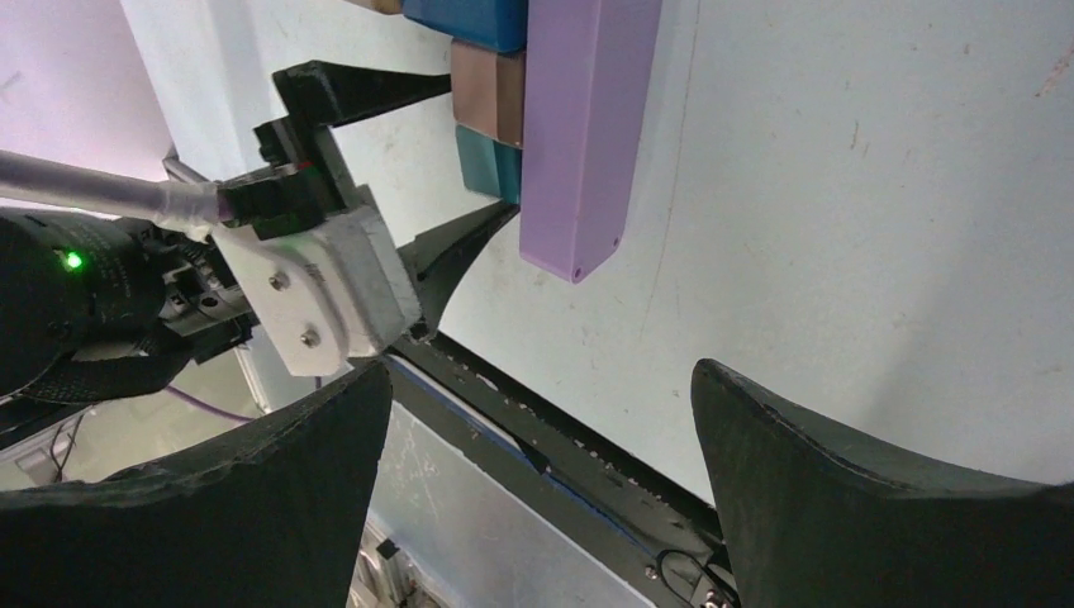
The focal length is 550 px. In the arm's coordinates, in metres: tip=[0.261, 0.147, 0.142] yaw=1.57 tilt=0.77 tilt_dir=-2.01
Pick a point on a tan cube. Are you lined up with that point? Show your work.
Tan cube: pixel (486, 72)
Going straight down, the gripper lands at: (751, 213)
Error right in the image ≈ -0.102 m
Error up in the image ≈ 0.054 m
Image right, in the arm's axes = (cos(yaw), sin(yaw)) = (cos(1.57), sin(1.57)) = (0.001, 1.000)
Image up, in the arm's axes = (-sin(yaw), cos(yaw)) = (-1.000, 0.001)
Move = error right * image right + error up * image up = -0.102 * (0.001, 1.000) + 0.054 * (-1.000, 0.001) = (-0.054, -0.102) m
Goal = tip + move = (0.261, 0.147) + (-0.054, -0.102) = (0.207, 0.045) m
Length of the move = sqrt((-0.054)^2 + (-0.102)^2) = 0.115 m
Lined up (within 0.02 m)? 0.115 >= 0.02, so no
